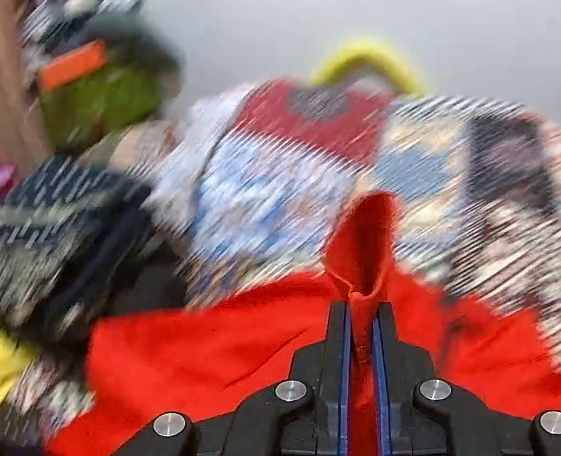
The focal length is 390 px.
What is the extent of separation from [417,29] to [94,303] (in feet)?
4.050

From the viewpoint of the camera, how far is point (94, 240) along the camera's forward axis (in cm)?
39.6

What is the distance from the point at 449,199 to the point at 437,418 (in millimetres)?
452

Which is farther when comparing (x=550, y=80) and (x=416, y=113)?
(x=550, y=80)

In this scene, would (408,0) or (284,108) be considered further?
(408,0)

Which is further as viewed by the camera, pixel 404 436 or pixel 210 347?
pixel 210 347

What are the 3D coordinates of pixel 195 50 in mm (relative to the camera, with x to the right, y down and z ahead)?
(-401, -765, 1548)

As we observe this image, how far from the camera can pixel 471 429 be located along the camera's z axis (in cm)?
6.2

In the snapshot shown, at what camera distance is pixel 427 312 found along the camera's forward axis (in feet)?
1.075

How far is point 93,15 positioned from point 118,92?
1.197ft

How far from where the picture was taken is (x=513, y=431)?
62 mm

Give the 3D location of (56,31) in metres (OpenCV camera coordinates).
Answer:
(-0.999, -0.802, 1.287)

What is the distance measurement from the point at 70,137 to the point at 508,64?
1.783 m

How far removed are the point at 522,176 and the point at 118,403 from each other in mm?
567

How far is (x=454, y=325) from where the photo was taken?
0.314 meters

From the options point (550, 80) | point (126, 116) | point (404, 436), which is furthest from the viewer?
point (126, 116)

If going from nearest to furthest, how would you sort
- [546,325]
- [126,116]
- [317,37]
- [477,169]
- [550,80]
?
[546,325]
[477,169]
[550,80]
[317,37]
[126,116]

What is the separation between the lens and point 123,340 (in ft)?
1.215

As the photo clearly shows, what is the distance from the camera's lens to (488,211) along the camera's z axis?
0.428 m

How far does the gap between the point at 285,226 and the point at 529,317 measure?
0.342m

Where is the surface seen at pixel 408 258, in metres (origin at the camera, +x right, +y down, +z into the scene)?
(0.148, 0.036, 0.431)

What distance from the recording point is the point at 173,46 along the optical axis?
5.162 feet

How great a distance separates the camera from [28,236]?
0.383m
